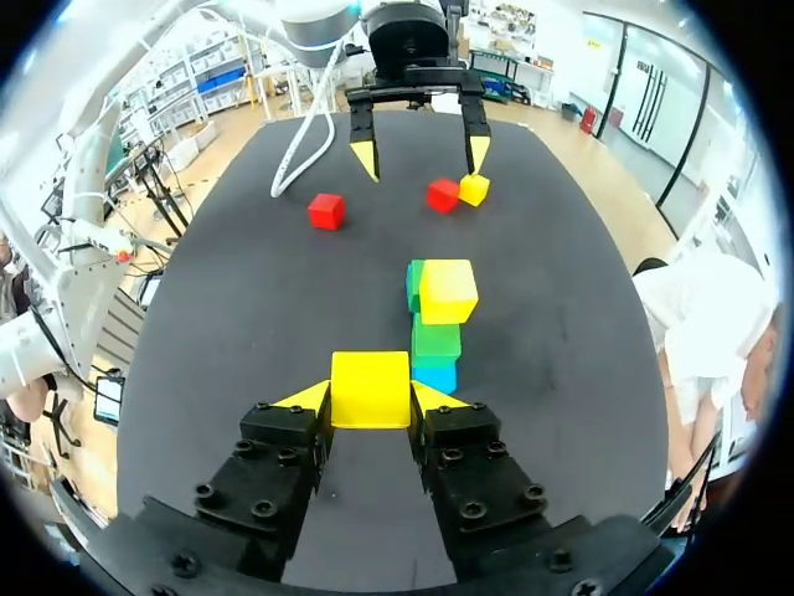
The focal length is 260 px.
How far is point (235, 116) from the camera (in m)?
2.83
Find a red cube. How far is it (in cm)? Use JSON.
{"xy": [326, 210], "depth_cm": 27.6}
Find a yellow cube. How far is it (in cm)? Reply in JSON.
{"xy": [370, 381], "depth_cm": 9.5}
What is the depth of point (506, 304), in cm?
24.0
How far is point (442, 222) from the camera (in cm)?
30.1
